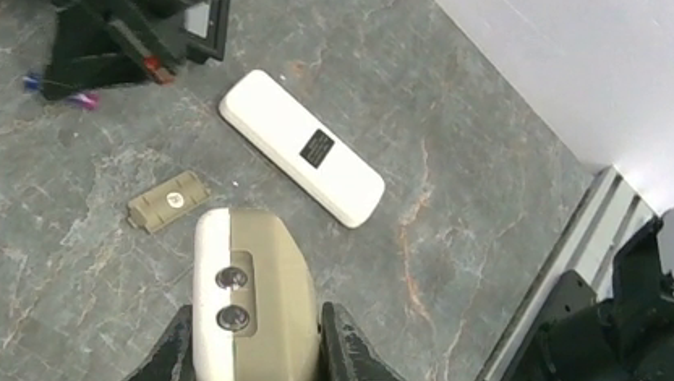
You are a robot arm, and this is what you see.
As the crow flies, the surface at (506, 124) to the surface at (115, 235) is 0.448 m.
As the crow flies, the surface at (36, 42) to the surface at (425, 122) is 0.339 m.
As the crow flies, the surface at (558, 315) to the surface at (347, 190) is 0.217 m.
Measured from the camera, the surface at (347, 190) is 0.509 m away.
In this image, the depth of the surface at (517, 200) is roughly 0.661 m.
